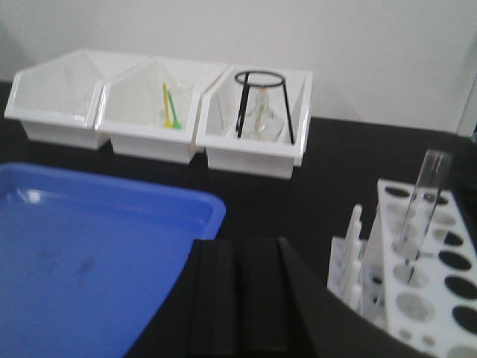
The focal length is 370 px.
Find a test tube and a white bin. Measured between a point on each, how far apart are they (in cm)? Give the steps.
Test tube: pixel (436, 164), depth ≈ 27.4 cm
White bin: pixel (131, 117), depth ≈ 62.9 cm
Difference in the image plane ≈ 33.8 cm
Depth difference = 62.9 - 27.4 = 35.5 cm
Straight-line distance = sqrt(difference in the image plane^2 + depth difference^2) = sqrt(33.8^2 + 35.5^2) = 49.0 cm
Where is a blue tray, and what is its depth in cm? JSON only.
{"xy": [95, 246], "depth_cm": 41.4}
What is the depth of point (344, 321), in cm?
7.4
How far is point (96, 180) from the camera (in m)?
0.473
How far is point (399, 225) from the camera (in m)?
0.318
